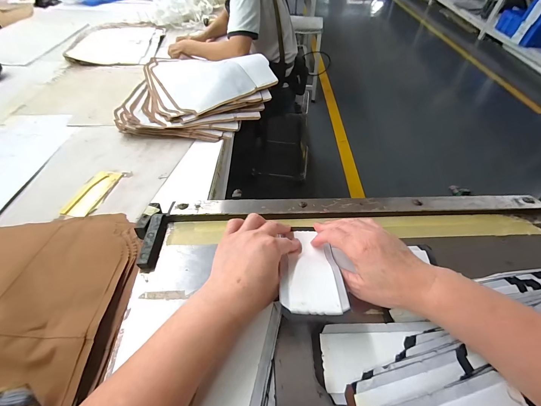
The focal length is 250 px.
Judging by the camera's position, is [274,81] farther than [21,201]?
Yes

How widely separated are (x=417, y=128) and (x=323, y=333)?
2.41 metres

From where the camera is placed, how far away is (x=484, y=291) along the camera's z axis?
235mm

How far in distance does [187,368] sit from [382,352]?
191mm

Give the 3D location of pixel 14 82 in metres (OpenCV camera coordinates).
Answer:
(-0.938, -0.440, 0.929)

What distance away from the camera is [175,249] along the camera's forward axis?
34.9cm

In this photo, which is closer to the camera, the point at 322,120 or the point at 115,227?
the point at 115,227

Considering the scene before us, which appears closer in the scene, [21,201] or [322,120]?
[21,201]

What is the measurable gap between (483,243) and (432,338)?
0.612 feet

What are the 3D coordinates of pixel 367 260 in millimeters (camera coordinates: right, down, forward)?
(106, 62, 275)

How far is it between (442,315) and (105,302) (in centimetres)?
44.1

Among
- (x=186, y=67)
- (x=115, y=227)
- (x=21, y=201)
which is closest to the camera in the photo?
(x=115, y=227)

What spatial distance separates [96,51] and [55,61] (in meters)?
0.17

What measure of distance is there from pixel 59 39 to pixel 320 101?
1919 millimetres

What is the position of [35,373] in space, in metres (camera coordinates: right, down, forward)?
(-0.297, 0.215, 0.320)

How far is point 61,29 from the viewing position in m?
1.34

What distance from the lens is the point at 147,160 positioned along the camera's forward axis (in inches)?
26.06

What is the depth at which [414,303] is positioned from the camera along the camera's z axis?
250 mm

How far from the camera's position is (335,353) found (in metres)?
0.26

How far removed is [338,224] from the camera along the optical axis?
33.3 cm

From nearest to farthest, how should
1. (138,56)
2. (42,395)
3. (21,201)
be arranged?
(42,395) → (21,201) → (138,56)

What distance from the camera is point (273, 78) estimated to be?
77.8 centimetres

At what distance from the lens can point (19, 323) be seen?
0.34 meters
